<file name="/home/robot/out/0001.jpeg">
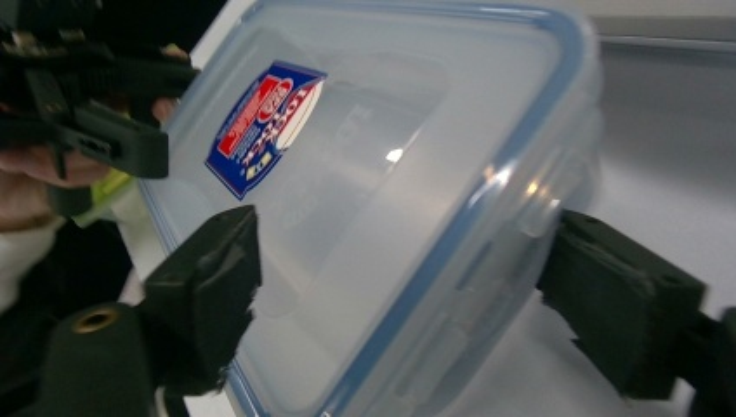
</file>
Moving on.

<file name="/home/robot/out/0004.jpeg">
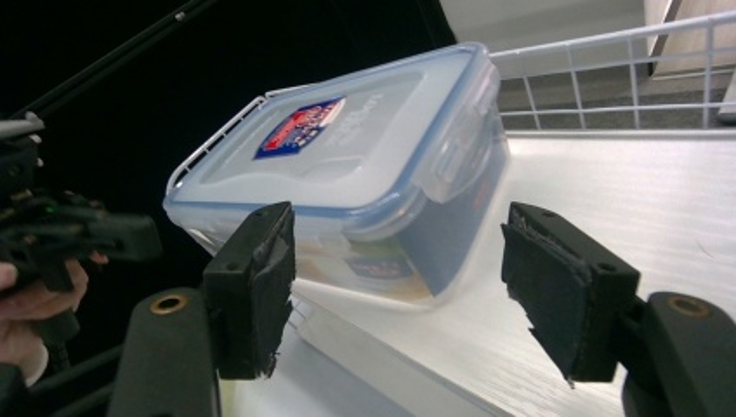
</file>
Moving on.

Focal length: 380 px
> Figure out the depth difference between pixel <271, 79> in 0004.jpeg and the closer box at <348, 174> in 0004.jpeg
1087 millimeters
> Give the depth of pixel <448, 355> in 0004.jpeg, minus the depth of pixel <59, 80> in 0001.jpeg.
-36 millimeters
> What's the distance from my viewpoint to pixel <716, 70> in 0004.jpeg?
1265 millimeters
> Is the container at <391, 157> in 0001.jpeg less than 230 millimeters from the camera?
yes
